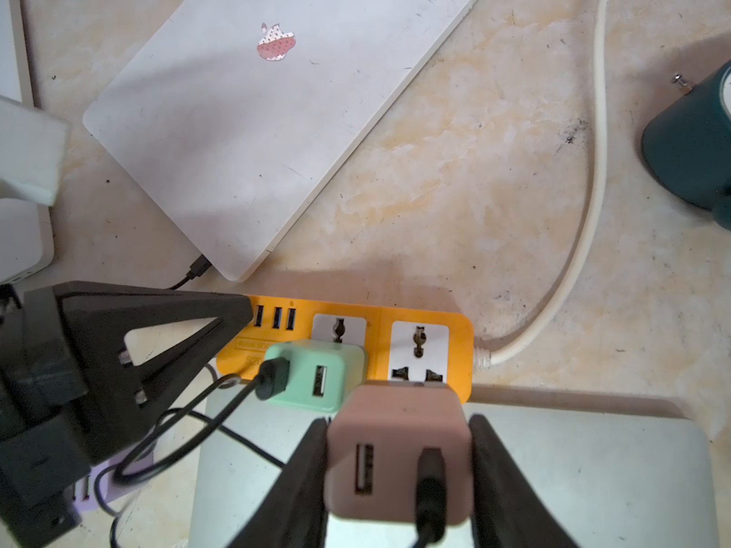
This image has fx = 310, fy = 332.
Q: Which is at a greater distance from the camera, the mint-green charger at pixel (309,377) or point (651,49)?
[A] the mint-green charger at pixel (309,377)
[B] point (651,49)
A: B
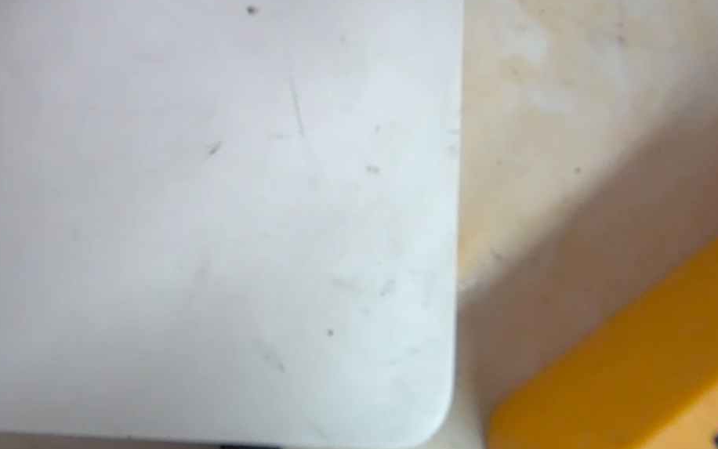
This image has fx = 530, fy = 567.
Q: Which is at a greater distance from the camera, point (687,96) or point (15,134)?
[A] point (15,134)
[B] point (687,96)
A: B
